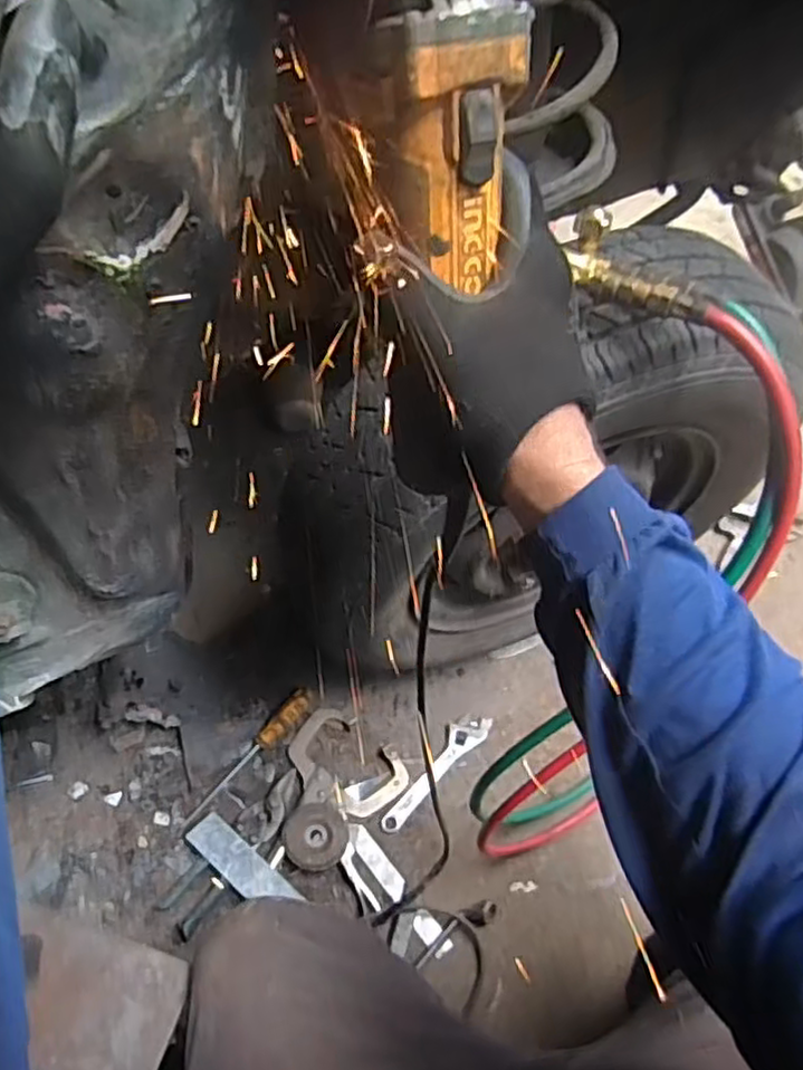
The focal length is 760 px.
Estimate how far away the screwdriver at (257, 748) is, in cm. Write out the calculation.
Opposite edges: (307, 691), (187, 835)
Real span across the view ≈ 25.2 cm
Span in pixels = √((307 − 187)² + (835 − 691)²) = 187 px
Distance = focal length × real span / span in pixels = 760 × 25.2 / 187 = 102.4 cm
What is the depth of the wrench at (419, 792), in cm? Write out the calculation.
Opposite edges: (485, 719), (380, 829)
Real span across the view ≈ 20.0 cm
Span in pixels = √((485 − 380)² + (829 − 719)²) = 152 px
Distance = focal length × real span / span in pixels = 760 × 20.0 / 152 = 100.0 cm
